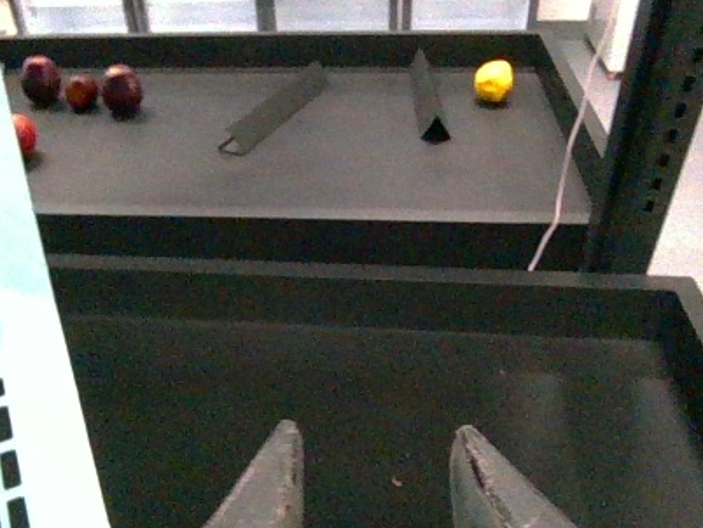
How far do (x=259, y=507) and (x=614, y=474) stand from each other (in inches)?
23.92

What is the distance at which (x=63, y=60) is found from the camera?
1.461m

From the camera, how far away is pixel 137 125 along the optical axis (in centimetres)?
122.8

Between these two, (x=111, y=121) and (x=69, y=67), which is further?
(x=69, y=67)

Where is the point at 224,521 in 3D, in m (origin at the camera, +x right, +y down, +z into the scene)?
(-0.014, 0.028, 0.074)

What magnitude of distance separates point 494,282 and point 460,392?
0.404ft

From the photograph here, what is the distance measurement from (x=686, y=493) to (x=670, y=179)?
296 mm

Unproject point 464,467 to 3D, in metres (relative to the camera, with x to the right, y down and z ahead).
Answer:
(0.015, 0.027, 0.092)

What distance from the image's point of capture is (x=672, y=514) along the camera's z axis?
577 mm

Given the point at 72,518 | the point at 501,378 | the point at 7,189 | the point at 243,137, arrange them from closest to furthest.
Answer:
the point at 72,518 < the point at 7,189 < the point at 501,378 < the point at 243,137

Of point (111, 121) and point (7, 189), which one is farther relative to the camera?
point (111, 121)

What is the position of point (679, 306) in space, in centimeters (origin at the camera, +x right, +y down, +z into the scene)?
(32.5, 4.3, 70.4)

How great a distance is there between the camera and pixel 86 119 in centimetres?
125.5

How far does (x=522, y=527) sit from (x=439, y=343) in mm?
685

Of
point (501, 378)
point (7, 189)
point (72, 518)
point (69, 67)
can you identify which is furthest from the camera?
point (69, 67)

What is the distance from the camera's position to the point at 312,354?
29.01 inches

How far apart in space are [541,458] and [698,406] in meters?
0.155

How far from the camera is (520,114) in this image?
123.3 cm

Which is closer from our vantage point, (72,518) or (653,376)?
(72,518)

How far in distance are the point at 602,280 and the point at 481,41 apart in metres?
0.820

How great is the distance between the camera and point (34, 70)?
4.262 ft

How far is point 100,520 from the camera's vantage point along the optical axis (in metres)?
0.168

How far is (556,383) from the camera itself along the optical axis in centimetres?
70.4
